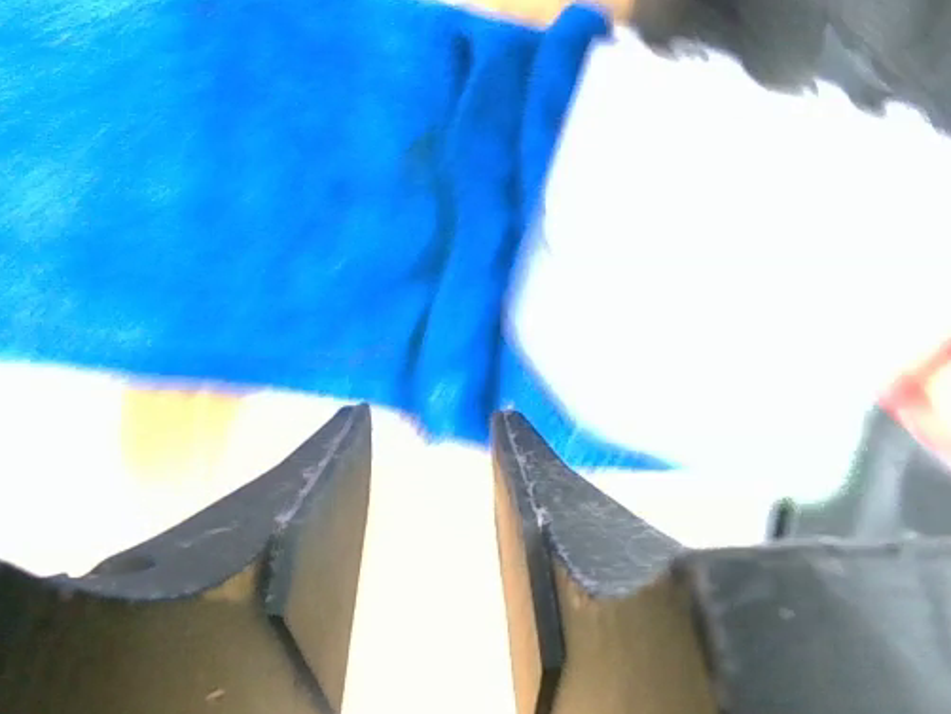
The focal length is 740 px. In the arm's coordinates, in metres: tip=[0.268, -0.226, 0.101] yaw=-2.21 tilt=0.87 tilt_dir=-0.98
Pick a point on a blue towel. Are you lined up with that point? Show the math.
Blue towel: at (161, 141)
Where the gripper would land if it went straight down: (339, 371)
Gap right in the picture ≈ -0.049 m
Gap up in the picture ≈ 0.066 m
Picture right, in the arm's axes = (cos(yaw), sin(yaw)) = (cos(-2.21), sin(-2.21)) = (-0.597, -0.803)
Picture up, in the arm's axes = (-sin(yaw), cos(yaw)) = (0.803, -0.597)
Move = gap right × picture right + gap up × picture up = -0.049 × (-0.597, -0.803) + 0.066 × (0.803, -0.597) = (0.082, 0.000) m
Goal = tip + move = (0.268, -0.226) + (0.082, 0.000) = (0.350, -0.226) m
Length of the move = √(0.082² + 0.000²) = 0.082 m
Lined up (within 0.02 m)? 0.082 ≥ 0.02, so no
